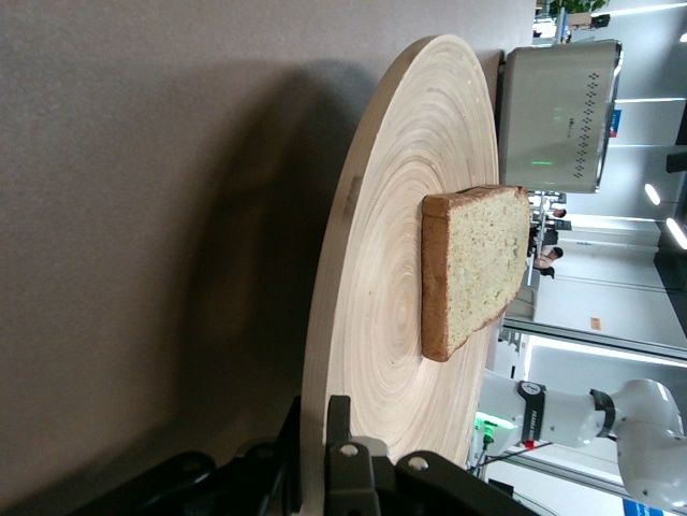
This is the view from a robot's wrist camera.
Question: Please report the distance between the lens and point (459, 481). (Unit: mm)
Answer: 102 mm

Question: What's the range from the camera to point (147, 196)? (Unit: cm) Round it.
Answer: 12 cm

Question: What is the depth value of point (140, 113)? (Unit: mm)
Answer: 114 mm

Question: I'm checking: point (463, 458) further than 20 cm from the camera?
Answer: yes

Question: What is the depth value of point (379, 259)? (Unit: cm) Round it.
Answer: 21 cm

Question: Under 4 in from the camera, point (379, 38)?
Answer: no

